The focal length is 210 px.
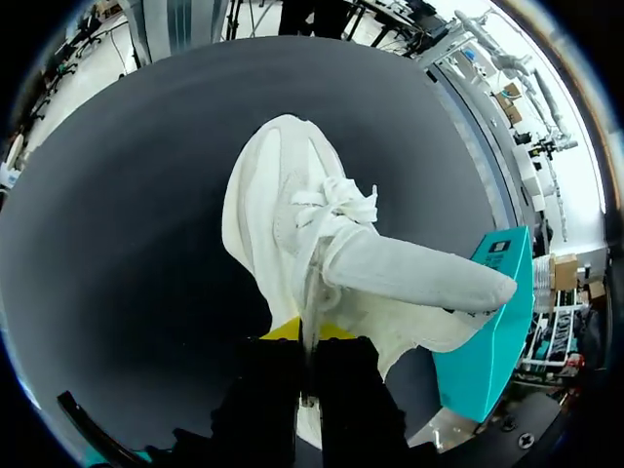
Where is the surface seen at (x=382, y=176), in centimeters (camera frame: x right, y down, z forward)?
(11.6, -9.9, 30.4)

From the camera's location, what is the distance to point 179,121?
0.697 ft

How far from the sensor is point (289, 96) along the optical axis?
0.896 feet

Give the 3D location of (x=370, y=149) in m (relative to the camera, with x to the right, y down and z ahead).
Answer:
(0.098, -0.146, 0.305)

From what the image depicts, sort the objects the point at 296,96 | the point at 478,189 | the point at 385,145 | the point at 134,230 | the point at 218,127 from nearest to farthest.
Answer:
the point at 134,230
the point at 218,127
the point at 296,96
the point at 385,145
the point at 478,189

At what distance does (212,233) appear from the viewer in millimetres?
213

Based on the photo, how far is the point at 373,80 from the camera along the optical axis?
0.357 metres

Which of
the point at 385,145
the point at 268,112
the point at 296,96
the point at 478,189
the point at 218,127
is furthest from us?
the point at 478,189

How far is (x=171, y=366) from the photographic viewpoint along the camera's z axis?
0.169m

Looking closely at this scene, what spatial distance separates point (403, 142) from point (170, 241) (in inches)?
16.33

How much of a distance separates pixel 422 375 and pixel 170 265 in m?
0.448

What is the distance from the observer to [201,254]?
205 mm

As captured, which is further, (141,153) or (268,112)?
(268,112)

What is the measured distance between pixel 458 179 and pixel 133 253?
639 mm

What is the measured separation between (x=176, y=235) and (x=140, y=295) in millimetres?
87

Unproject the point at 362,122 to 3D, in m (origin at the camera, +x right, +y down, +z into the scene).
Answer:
(0.091, -0.204, 0.312)

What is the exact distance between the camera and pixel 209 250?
0.686 ft

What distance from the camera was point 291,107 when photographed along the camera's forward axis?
0.887 ft

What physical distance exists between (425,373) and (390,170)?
0.388 m

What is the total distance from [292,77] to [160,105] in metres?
0.229

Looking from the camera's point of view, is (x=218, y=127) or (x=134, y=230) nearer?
(x=134, y=230)

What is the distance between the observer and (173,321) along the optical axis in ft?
0.598

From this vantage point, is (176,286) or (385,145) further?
(385,145)
